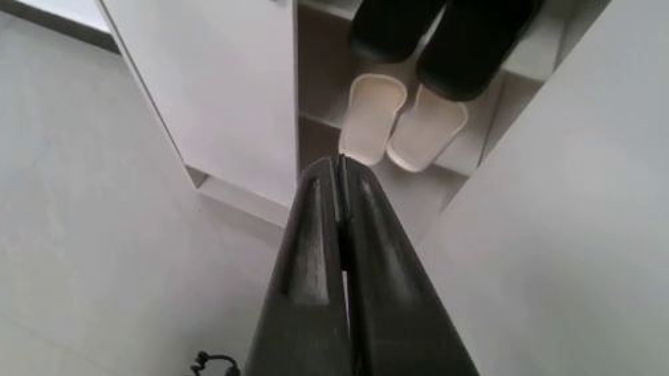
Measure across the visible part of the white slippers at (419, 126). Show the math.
True size: about 9.2 cm
Edge pixels: (400, 115), (448, 144)
Size in the image = sqrt((448 - 400)^2 + (144 - 115)^2) = 56 px
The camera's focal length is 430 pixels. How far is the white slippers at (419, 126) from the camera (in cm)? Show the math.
Depth = focal length * true size / size in the image = 430 * 9.2 / 56 = 70.6 cm
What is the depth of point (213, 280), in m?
1.04
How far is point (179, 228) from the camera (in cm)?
109.0
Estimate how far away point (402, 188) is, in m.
0.93
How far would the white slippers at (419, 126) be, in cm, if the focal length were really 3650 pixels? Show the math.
Depth = focal length * true size / size in the image = 3650 * 9.2 / 56 = 599.6 cm
